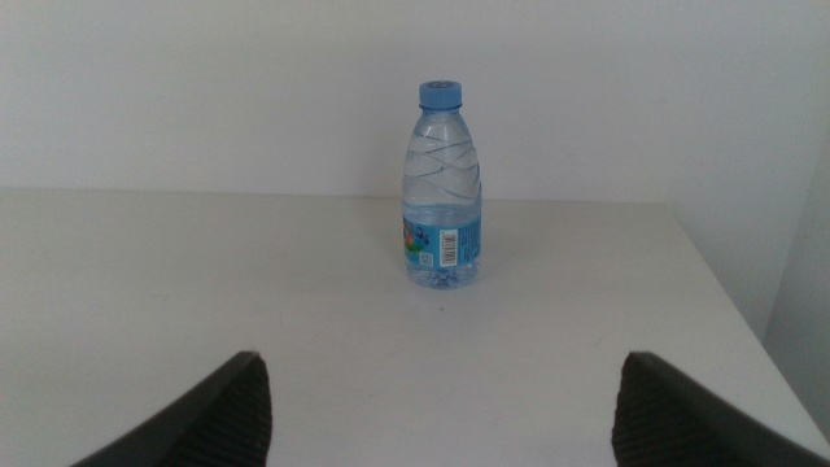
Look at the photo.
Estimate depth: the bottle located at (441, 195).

45.6 cm

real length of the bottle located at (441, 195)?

16.7 cm

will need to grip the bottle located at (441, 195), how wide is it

6.2 cm

